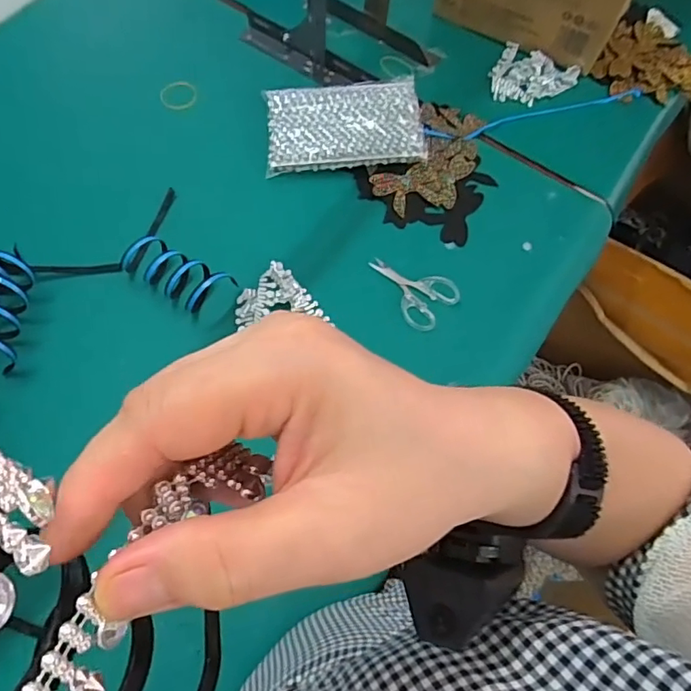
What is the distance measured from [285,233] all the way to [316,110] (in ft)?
0.602

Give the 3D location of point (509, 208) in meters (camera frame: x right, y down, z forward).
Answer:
(0.222, -0.185, 0.735)

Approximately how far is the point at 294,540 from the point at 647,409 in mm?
1245

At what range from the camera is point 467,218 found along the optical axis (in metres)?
0.726

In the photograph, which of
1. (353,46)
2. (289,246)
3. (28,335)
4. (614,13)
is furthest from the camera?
(353,46)

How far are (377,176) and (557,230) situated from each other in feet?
0.830

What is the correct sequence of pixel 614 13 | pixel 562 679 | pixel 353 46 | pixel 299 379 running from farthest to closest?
pixel 353 46
pixel 614 13
pixel 562 679
pixel 299 379

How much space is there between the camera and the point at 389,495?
0.417 ft

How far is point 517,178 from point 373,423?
2.356 feet

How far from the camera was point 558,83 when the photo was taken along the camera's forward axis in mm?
832

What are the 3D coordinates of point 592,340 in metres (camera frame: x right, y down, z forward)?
(0.547, -0.010, 1.193)

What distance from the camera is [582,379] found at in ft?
4.091

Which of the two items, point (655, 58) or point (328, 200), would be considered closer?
point (328, 200)

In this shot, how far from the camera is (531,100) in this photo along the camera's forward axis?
2.692 feet

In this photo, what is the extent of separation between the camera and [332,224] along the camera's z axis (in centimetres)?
71.1

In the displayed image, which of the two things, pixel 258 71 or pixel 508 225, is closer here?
pixel 508 225

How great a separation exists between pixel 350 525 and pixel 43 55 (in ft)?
2.968

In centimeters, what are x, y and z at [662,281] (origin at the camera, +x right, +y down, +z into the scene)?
(61.6, -12.3, 105.6)

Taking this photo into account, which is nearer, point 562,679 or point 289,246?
point 562,679

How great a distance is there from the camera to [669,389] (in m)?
1.121

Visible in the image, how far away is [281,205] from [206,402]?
2.166ft

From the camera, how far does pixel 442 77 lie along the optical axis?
0.845m

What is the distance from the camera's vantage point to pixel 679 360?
3.748ft
